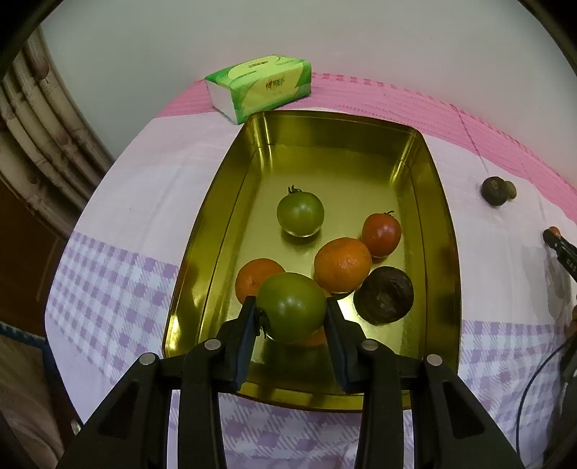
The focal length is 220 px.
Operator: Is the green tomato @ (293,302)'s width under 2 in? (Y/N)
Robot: Y
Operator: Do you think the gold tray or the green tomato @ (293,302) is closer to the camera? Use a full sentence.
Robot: Out of the gold tray and the green tomato @ (293,302), closest to the camera is the green tomato.
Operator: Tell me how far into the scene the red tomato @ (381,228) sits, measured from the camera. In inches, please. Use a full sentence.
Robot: The distance from the camera to the red tomato @ (381,228) comes out to 6.0 in.
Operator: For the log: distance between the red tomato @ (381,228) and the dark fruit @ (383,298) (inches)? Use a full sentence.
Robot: A straight line from the red tomato @ (381,228) to the dark fruit @ (383,298) would be 2.0 in long.
